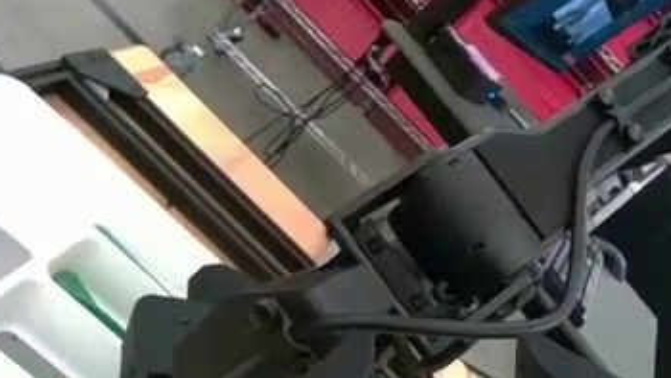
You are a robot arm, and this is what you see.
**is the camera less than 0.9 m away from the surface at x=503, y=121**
No.

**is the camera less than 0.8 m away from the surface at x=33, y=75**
Yes.

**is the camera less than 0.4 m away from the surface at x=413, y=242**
Yes.

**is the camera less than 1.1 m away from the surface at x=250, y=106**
No.

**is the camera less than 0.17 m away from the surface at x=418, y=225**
No.

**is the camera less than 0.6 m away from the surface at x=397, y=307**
Yes.

